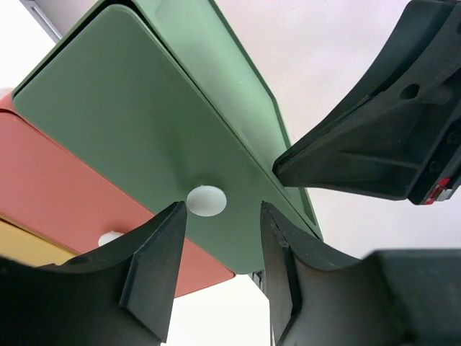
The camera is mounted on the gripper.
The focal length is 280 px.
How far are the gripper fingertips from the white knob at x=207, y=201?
0.9cm
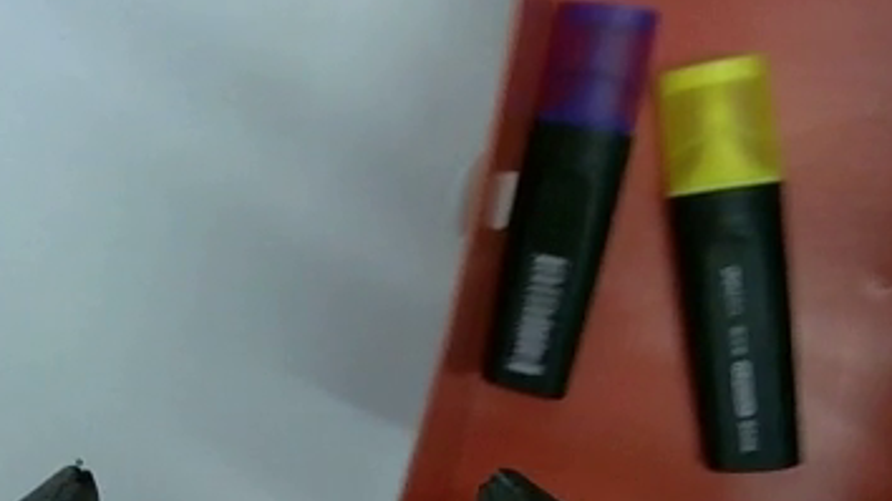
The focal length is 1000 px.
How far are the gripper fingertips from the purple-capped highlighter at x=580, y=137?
15.3cm
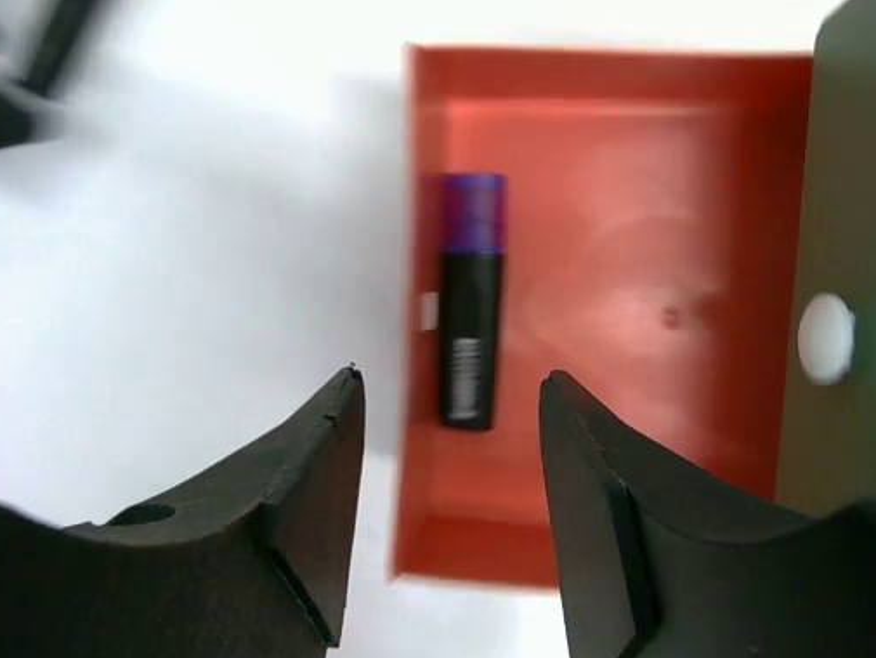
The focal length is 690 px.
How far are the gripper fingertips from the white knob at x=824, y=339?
9.2cm
